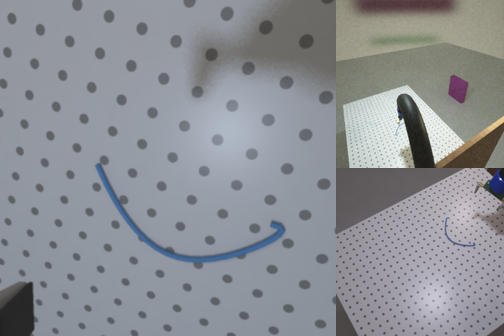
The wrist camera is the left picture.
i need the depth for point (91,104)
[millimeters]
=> 312 mm
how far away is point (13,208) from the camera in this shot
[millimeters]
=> 381 mm
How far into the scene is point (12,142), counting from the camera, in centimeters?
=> 35.2 cm
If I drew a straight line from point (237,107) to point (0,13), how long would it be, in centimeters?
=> 25.0 cm
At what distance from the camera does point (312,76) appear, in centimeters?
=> 25.3 cm
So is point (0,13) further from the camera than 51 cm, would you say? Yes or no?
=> No
